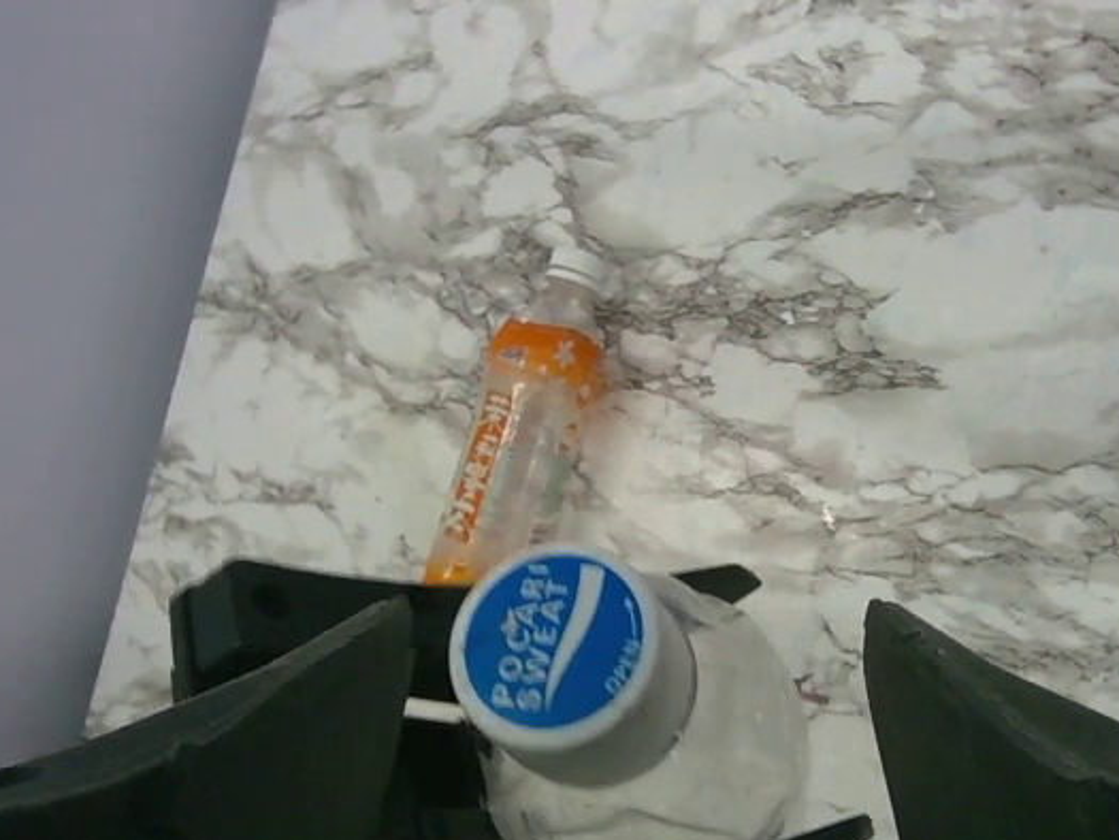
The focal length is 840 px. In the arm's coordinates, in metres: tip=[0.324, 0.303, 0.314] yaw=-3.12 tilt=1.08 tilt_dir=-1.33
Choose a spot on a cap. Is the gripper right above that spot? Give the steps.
Cap: at (572, 666)
Where the gripper would land: (638, 627)
Offset right in the picture ≈ 0.009 m (measured in the arm's xy plane; from this camera angle, the point appears left of the landing spot)
Offset up in the picture ≈ -0.006 m
Picture right, in the arm's axes = (cos(yaw), sin(yaw)) = (cos(-3.12), sin(-3.12)) = (-1.000, -0.022)
Picture up, in the arm's axes = (-sin(yaw), cos(yaw)) = (0.022, -1.000)
Move = offset right · picture right + offset up · picture up = 0.009 · (-1.000, -0.022) + (-0.006) · (0.022, -1.000) = (-0.009, 0.006) m
Target = tip + move = (0.324, 0.303) + (-0.009, 0.006) = (0.315, 0.309) m
Length of the move = √((-0.009)² + 0.006²) = 0.011 m
Lined up (within 0.02 m)? 0.011 < 0.02, so yes
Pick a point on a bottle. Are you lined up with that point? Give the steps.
Bottle: at (544, 361)
Where the gripper would land: (638, 627)
Offset right in the picture ≈ -0.159 m
Offset up in the picture ≈ 0.149 m
Picture right, in the arm's axes = (cos(yaw), sin(yaw)) = (cos(-3.12), sin(-3.12)) = (-1.000, -0.022)
Picture up, in the arm's axes = (-sin(yaw), cos(yaw)) = (0.022, -1.000)
Move = offset right · picture right + offset up · picture up = -0.159 · (-1.000, -0.022) + 0.149 · (0.022, -1.000) = (0.162, -0.146) m
Target = tip + move = (0.324, 0.303) + (0.162, -0.146) = (0.486, 0.157) m
Length of the move = √(0.162² + (-0.146)²) = 0.218 m
Lined up (within 0.02 m)? 0.218 ≥ 0.02, so no
